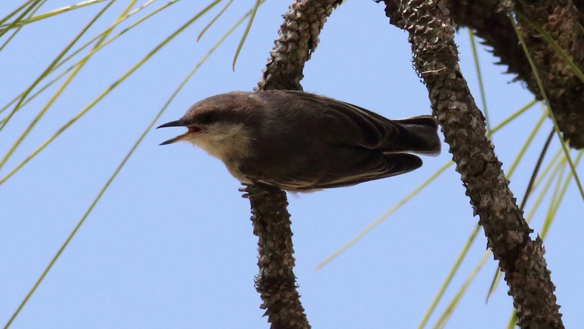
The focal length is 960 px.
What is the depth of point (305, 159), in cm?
35.3
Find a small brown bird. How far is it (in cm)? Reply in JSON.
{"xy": [305, 139], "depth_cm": 35.3}
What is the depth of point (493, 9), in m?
0.26
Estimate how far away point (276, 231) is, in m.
0.31
